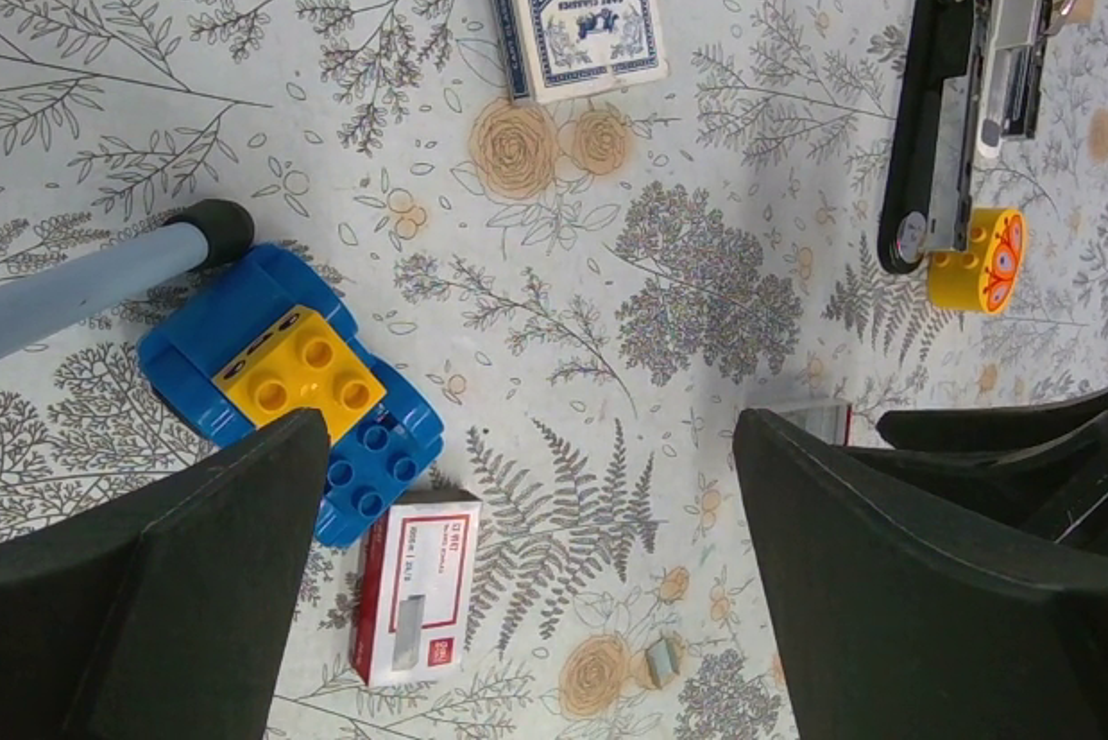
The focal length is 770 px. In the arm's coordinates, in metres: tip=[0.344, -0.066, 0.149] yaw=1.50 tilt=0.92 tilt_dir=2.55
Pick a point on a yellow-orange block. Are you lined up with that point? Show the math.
Yellow-orange block: pixel (298, 371)
Spot straight below the gripper: (346, 346)
Offset right in the picture ≈ -0.023 m
Offset up in the picture ≈ -0.002 m
Picture right, in the arm's axes = (cos(yaw), sin(yaw)) = (cos(1.50), sin(1.50)) = (0.071, 0.997)
Picture up, in the arm's axes = (-sin(yaw), cos(yaw)) = (-0.997, 0.071)
Move = offset right × picture right + offset up × picture up = -0.023 × (0.071, 0.997) + (-0.002) × (-0.997, 0.071) = (0.000, -0.023) m
New position = tip + move = (0.344, -0.066) + (0.000, -0.023) = (0.344, -0.089) m
Distance to move = √(0.000² + (-0.023)²) = 0.023 m
Lined up (within 0.02 m)? 0.023 ≥ 0.02, so no
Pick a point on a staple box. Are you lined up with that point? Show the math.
Staple box: pixel (423, 538)
Spot straight below the gripper: (346, 346)
Offset right in the picture ≈ 0.031 m
Offset up in the picture ≈ -0.074 m
Picture right, in the arm's axes = (cos(yaw), sin(yaw)) = (cos(1.50), sin(1.50)) = (0.071, 0.997)
Picture up, in the arm's axes = (-sin(yaw), cos(yaw)) = (-0.997, 0.071)
Move = offset right × picture right + offset up × picture up = 0.031 × (0.071, 0.997) + (-0.074) × (-0.997, 0.071) = (0.076, 0.026) m
New position = tip + move = (0.344, -0.066) + (0.076, 0.026) = (0.420, -0.040) m
Distance to move = √(0.076² + 0.026²) = 0.080 m
Lined up (within 0.02 m)? 0.080 ≥ 0.02, so no
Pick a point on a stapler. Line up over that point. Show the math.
Stapler: pixel (987, 18)
Spot straight below the gripper: (346, 346)
Offset right in the picture ≈ 0.352 m
Offset up in the picture ≈ 0.151 m
Picture right, in the arm's axes = (cos(yaw), sin(yaw)) = (cos(1.50), sin(1.50)) = (0.071, 0.997)
Picture up, in the arm's axes = (-sin(yaw), cos(yaw)) = (-0.997, 0.071)
Move = offset right × picture right + offset up × picture up = 0.352 × (0.071, 0.997) + 0.151 × (-0.997, 0.071) = (-0.126, 0.362) m
New position = tip + move = (0.344, -0.066) + (-0.126, 0.362) = (0.218, 0.296) m
Distance to move = √((-0.126)² + 0.362²) = 0.383 m
Lined up before the move (within 0.02 m)? 0.383 ≥ 0.02, so no
